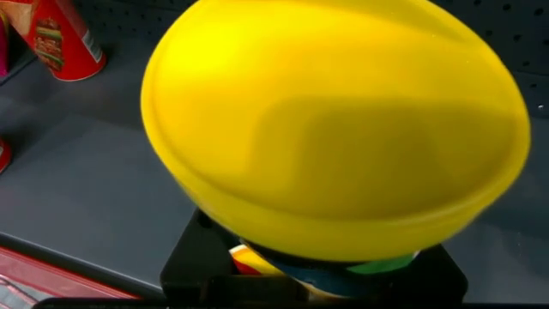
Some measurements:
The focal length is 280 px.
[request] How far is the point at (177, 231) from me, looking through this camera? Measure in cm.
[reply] 24.9
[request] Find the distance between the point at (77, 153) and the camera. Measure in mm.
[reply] 293
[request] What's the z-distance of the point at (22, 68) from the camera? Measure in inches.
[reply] 14.2
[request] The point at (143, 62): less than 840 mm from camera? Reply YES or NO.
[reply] YES
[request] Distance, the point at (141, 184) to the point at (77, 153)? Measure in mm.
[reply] 83
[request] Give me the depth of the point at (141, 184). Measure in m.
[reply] 0.276
